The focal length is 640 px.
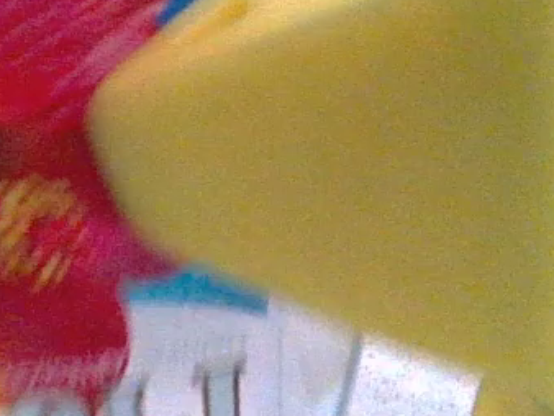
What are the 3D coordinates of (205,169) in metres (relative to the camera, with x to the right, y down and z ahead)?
(-0.007, -0.004, 0.060)

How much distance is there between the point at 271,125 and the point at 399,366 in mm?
499

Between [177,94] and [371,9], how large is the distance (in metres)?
0.02

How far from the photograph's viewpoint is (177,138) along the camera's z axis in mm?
59

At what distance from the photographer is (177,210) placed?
0.218ft

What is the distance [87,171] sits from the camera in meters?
0.07

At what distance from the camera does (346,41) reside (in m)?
0.04

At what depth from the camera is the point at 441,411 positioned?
1.651 feet

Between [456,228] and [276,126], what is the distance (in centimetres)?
1.5

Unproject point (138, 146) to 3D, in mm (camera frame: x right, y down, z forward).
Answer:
(-14, -6, 64)

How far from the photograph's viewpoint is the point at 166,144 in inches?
2.40

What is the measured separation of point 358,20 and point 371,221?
0.02 metres

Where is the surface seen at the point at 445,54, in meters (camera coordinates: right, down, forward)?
(0.010, -0.010, 0.041)

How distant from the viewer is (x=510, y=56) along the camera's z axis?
40 mm

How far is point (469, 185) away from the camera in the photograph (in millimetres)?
46

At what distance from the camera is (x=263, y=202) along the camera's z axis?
5.8 centimetres
